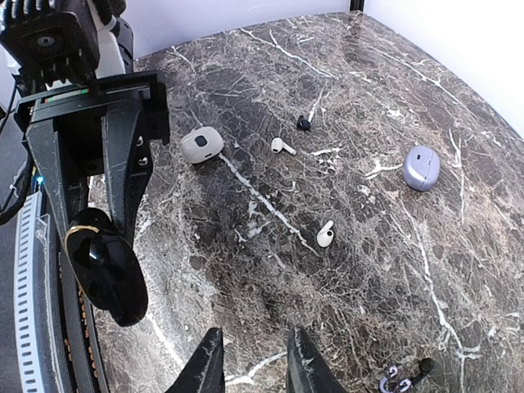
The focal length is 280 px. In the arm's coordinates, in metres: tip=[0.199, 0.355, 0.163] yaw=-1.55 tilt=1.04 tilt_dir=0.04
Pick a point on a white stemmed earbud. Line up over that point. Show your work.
White stemmed earbud: pixel (277, 145)
Spot straight below the gripper: (264, 354)
Error right in the picture: about 0.021 m
Error up in the picture: about 0.233 m
Picture right, in the arm's axes = (cos(yaw), sin(yaw)) = (cos(-1.55), sin(-1.55)) = (0.021, -1.000)
Picture up, in the arm's axes = (-sin(yaw), cos(yaw)) = (1.000, 0.021)
Move = error right * picture right + error up * picture up = 0.021 * (0.021, -1.000) + 0.233 * (1.000, 0.021) = (0.233, -0.016) m
New position = tip + move = (0.199, 0.355) + (0.233, -0.016) = (0.432, 0.339) m
Length of the move = sqrt(0.233^2 + (-0.016)^2) = 0.234 m
Lined up before moving (within 0.02 m)? 0.234 >= 0.02, so no
